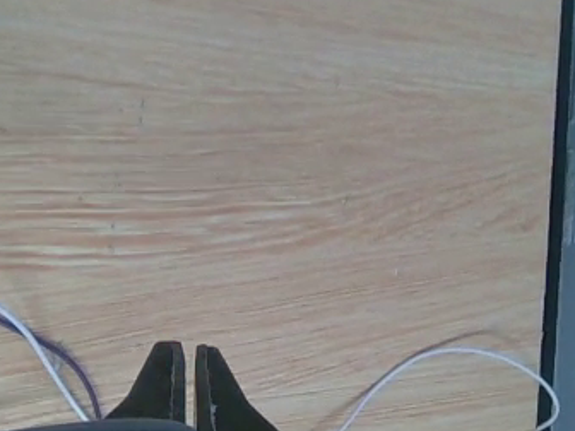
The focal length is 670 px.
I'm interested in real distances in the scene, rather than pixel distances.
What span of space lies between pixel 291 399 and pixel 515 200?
0.464ft

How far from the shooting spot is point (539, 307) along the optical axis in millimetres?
338

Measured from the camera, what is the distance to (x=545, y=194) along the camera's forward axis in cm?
33.3

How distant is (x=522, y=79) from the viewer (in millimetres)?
318

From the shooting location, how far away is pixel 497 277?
0.320m

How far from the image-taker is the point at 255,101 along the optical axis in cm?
24.4

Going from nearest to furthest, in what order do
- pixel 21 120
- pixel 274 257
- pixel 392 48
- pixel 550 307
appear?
pixel 21 120 < pixel 274 257 < pixel 392 48 < pixel 550 307

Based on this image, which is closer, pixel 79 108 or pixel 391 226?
pixel 79 108

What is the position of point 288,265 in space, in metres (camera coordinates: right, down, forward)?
(-0.002, 0.019, 0.257)

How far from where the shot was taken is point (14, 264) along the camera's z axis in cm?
20.2

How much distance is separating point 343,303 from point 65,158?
124 millimetres

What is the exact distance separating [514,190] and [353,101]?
0.327 ft

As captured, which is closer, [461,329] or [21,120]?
[21,120]

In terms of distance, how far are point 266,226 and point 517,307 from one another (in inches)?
5.75

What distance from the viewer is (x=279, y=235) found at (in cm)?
25.4

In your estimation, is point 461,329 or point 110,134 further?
point 461,329

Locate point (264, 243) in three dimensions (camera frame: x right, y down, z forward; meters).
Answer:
(-0.010, 0.010, 0.250)

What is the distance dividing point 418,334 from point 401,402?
3.1 cm

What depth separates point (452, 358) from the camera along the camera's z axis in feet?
1.013

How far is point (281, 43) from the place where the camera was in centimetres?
24.9

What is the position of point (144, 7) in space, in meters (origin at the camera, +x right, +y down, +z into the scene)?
(-0.048, -0.068, 0.220)

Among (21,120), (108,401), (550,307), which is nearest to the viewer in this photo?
(21,120)

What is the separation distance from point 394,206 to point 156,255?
10.5cm
